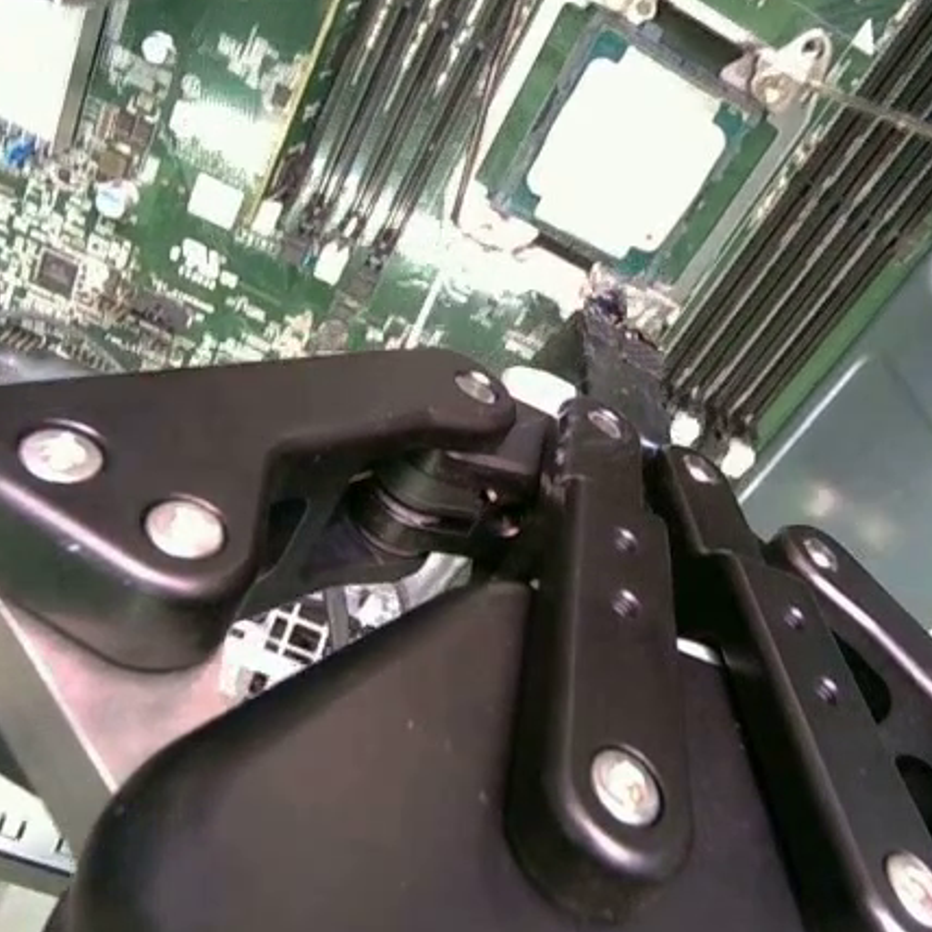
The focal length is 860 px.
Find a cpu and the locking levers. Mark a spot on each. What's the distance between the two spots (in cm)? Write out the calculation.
Cpu: at (632, 136), depth ≈ 22.6 cm
Locking levers: at (887, 109), depth ≈ 22.6 cm
Gap in the image plane ≈ 6.8 cm
Depth gap = 22.6 − 22.6 = 0.0 cm
Straight-line distance = √(gap in the image plane² + depth gap²) = √(6.8² + 0.0²) = 6.8 cm
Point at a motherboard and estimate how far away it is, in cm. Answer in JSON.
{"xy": [388, 279], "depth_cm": 25.7}
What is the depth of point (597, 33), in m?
0.22
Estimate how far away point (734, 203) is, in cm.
24.0
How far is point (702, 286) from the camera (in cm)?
25.4
